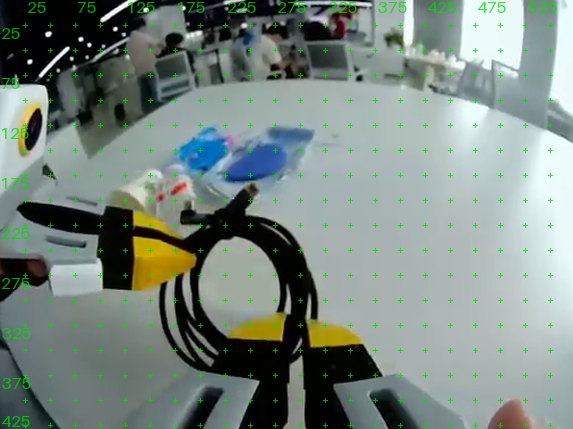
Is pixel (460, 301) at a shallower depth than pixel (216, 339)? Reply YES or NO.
NO
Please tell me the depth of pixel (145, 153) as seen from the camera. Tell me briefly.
Approximately 49.4 cm.
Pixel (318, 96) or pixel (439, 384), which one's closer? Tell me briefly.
Closer: pixel (439, 384)
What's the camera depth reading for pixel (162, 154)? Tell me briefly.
About 47.2 cm.
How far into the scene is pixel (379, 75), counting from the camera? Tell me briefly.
Somewhere near 244.9 cm.
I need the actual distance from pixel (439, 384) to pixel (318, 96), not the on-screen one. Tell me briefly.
74.6 cm
